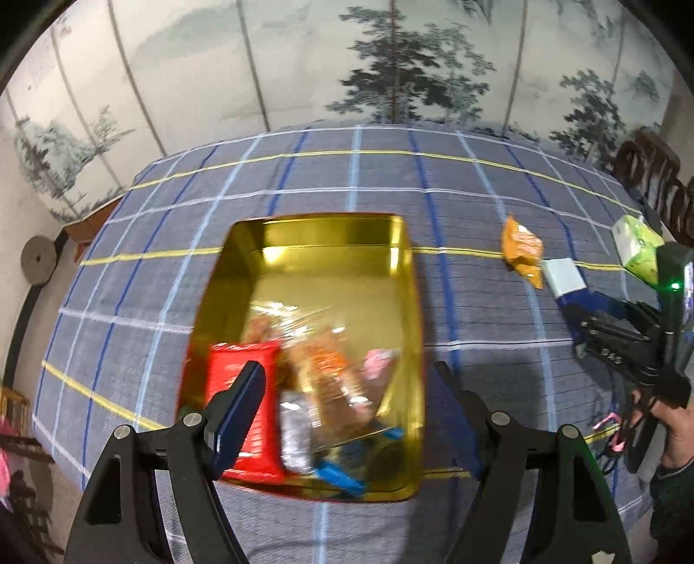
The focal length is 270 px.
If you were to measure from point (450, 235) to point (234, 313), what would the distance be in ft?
0.825

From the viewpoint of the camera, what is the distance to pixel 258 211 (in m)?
0.334

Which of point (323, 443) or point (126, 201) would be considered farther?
point (126, 201)

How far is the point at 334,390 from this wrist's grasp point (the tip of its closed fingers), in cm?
4.1

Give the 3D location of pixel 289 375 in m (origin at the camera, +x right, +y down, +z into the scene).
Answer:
(-0.042, 0.060, 0.191)

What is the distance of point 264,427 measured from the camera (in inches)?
6.21

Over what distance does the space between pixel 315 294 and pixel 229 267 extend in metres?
0.091

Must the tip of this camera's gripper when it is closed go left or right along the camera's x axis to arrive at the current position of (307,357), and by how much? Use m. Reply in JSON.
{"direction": "left", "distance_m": 0.026}

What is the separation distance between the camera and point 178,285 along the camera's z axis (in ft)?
0.915

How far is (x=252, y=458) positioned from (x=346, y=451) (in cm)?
6.5

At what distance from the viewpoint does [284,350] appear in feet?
0.648

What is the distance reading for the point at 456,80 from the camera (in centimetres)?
65.9

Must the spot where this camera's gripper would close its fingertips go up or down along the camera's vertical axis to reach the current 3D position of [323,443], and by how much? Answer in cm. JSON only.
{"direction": "down", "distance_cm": 6.4}

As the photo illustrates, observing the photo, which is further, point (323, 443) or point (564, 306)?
point (564, 306)

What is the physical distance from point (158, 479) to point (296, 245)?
292 millimetres

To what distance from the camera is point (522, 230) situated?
248mm

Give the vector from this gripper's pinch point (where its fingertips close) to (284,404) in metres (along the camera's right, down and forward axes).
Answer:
(-0.044, 0.044, 0.047)

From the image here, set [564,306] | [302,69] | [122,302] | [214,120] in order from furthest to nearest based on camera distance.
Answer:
[214,120]
[302,69]
[122,302]
[564,306]

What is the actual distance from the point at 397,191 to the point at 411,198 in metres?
0.022

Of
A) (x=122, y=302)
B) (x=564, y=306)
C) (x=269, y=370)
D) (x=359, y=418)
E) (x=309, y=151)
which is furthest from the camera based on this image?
(x=309, y=151)

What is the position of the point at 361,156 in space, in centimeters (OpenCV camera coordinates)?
(2.6, -22.3, 39.2)

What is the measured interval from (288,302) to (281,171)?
0.809ft

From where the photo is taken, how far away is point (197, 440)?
63 mm

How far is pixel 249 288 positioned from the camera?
0.877 ft

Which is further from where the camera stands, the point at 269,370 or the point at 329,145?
the point at 329,145

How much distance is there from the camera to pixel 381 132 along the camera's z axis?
1.446 feet

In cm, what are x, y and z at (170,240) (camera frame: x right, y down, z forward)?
(-25.8, -8.0, 32.5)
